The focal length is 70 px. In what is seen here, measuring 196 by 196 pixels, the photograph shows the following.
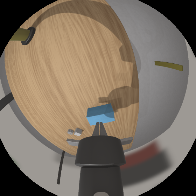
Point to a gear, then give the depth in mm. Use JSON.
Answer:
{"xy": [70, 131], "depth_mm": 287}

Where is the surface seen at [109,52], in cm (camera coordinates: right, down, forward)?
(3.1, -12.9, 15.4)

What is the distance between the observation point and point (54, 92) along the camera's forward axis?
0.665 feet

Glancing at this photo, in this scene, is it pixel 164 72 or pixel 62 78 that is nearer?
pixel 62 78

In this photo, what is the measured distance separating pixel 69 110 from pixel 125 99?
218 millimetres

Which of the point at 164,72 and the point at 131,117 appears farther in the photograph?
the point at 164,72

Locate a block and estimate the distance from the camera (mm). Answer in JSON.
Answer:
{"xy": [100, 114], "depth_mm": 192}

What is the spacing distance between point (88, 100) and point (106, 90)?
0.072 meters

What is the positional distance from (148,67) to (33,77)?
4.518 feet

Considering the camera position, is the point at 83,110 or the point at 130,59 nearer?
the point at 130,59

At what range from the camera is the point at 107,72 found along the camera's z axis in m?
0.182

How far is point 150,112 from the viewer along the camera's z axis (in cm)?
131.3

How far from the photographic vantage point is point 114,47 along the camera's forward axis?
14.6 cm

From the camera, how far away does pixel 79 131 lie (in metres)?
0.281

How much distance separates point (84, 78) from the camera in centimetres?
18.8

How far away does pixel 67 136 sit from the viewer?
1.107ft

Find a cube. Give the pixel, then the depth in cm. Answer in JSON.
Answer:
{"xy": [77, 132], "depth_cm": 27.3}

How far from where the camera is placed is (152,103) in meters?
1.169

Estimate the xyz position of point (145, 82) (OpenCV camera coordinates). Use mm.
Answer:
(841, -285, 942)

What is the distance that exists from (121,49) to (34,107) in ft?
1.483
